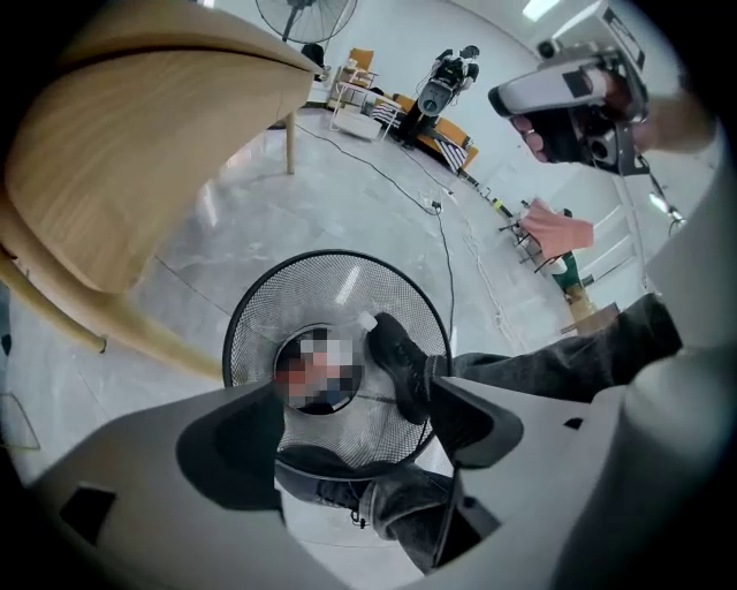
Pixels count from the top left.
Q1. What's the depth of the point at [471, 146] in this frame? Tell me briefly.
A1. 193.3 centimeters.

Q2. Does the point at [506, 318] appear closer to the camera than the point at [480, 184] in this picture?
A2. yes

Q3. the point at [324, 194] further from lens than the point at [469, 433]
A3. yes

Q4. From where the camera stands, is the point at [478, 167] or the point at [256, 180] closer? Answer in a sentence.
A4. It looks like the point at [256, 180] is nearer.

Q5. I need the actual distance from the point at [256, 180] to the point at [324, 194], not the on-screen one. Tell me briefly.
A5. About 29.7 centimeters.

